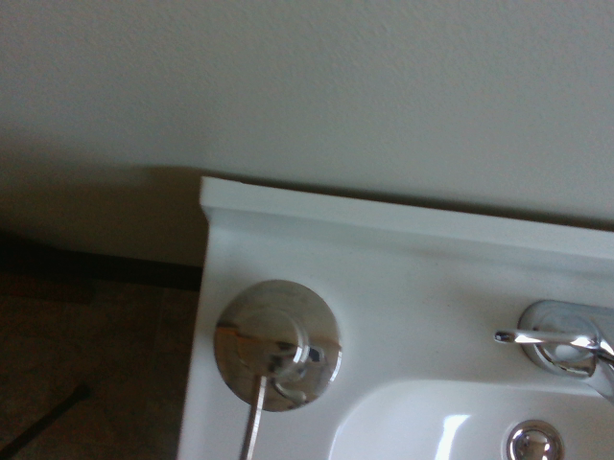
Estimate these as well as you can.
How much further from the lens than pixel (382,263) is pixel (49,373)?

~93.1cm

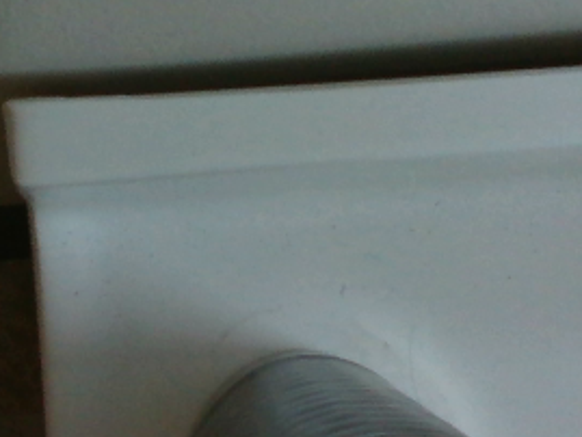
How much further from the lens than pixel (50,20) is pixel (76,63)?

~5.6cm

